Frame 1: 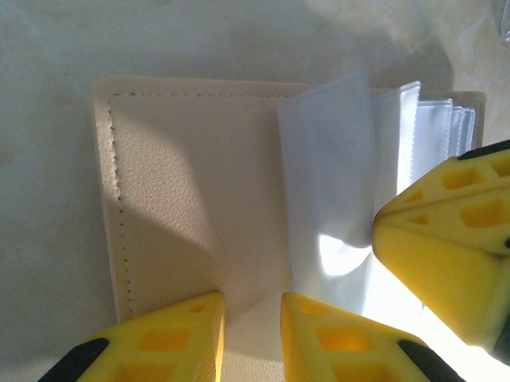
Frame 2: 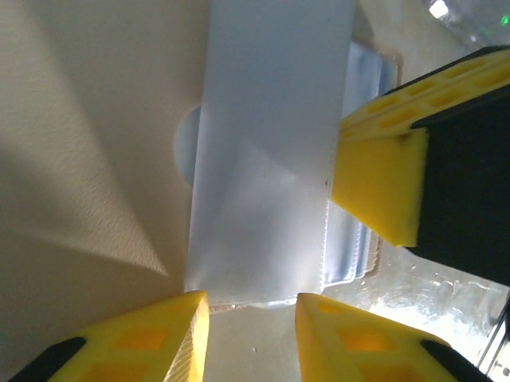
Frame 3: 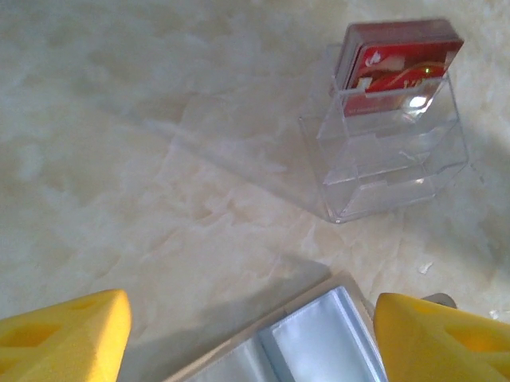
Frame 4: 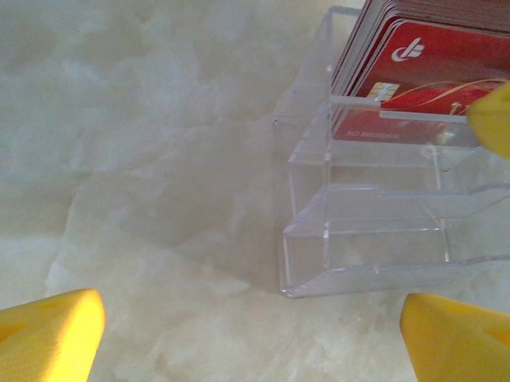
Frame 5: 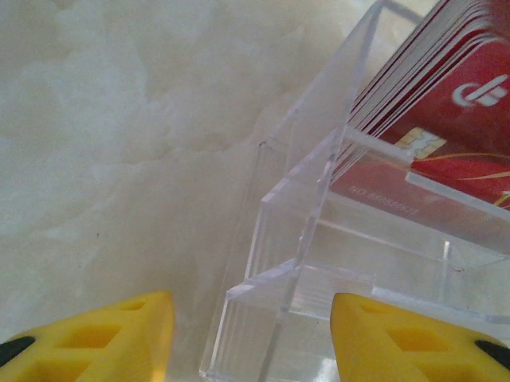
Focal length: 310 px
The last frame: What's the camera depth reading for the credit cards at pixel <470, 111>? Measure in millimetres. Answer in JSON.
{"value_mm": 70}
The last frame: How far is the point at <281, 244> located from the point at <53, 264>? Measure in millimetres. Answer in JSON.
{"value_mm": 82}
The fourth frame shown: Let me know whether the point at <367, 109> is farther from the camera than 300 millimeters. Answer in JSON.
{"value": false}
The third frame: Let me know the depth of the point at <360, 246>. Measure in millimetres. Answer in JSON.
{"value_mm": 250}
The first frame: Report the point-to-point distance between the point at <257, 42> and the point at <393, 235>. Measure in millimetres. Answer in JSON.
{"value_mm": 69}
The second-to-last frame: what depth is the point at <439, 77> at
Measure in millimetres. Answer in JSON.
{"value_mm": 119}
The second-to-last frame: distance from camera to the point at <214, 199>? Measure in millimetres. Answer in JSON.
{"value_mm": 160}
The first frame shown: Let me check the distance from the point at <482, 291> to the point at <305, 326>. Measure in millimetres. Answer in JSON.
{"value_mm": 42}
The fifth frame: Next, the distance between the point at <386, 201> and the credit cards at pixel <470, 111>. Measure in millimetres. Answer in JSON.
{"value_mm": 42}
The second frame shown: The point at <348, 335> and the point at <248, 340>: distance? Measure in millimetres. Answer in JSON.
{"value_mm": 53}
